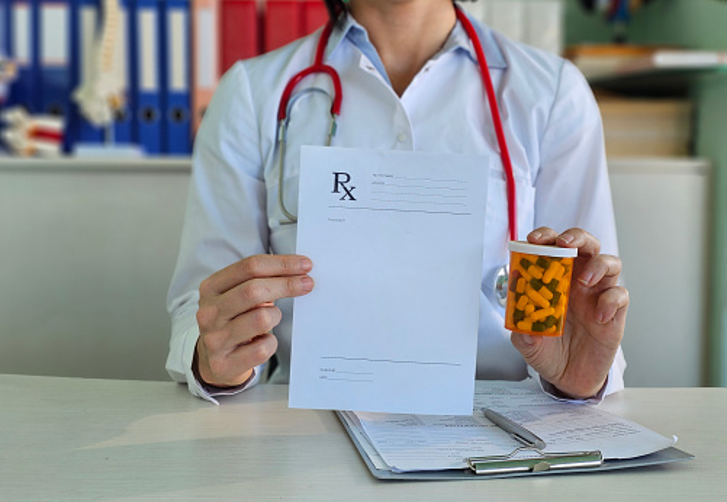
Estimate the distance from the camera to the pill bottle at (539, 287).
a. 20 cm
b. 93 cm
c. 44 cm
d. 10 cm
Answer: b
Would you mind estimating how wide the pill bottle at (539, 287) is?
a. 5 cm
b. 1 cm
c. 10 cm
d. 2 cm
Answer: a
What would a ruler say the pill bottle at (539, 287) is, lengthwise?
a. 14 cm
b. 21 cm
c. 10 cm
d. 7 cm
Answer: d
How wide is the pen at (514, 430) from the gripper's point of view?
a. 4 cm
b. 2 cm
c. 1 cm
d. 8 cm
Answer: c
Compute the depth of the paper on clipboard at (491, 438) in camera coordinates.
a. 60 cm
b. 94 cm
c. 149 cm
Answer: b
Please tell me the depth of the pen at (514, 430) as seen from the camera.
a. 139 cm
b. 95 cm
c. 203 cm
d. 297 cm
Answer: b
